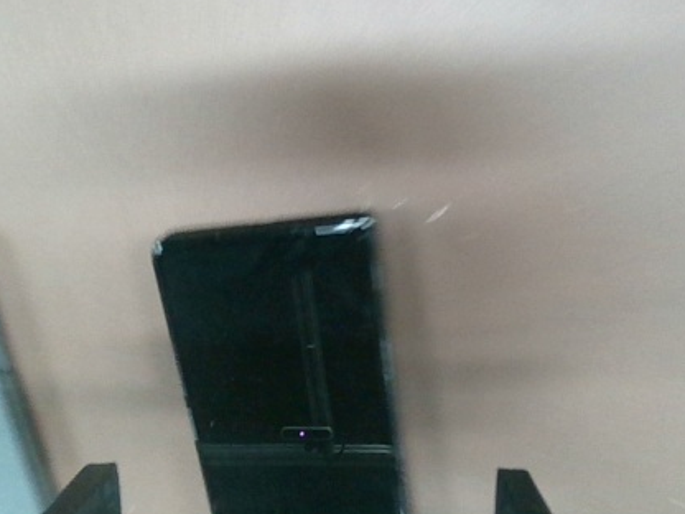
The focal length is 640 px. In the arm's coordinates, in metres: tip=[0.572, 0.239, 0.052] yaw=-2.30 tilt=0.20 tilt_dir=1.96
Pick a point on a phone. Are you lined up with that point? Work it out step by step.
Phone: at (293, 414)
Going straight down, the gripper lands at: (334, 392)
Gap right in the image ≈ -0.015 m
Gap up in the image ≈ -0.009 m
Image right, in the arm's axes = (cos(yaw), sin(yaw)) = (cos(-2.30), sin(-2.30)) = (-0.666, -0.746)
Image up, in the arm's axes = (-sin(yaw), cos(yaw)) = (0.746, -0.666)
Move = gap right × image right + gap up × image up = -0.015 × (-0.666, -0.746) + (-0.009) × (0.746, -0.666) = (0.003, 0.017) m
Target = tip + move = (0.572, 0.239) + (0.003, 0.017) = (0.575, 0.256) m
Distance to move = √(0.003² + 0.017²) = 0.017 m
Lined up (within 0.02 m)? 0.017 < 0.02, so yes
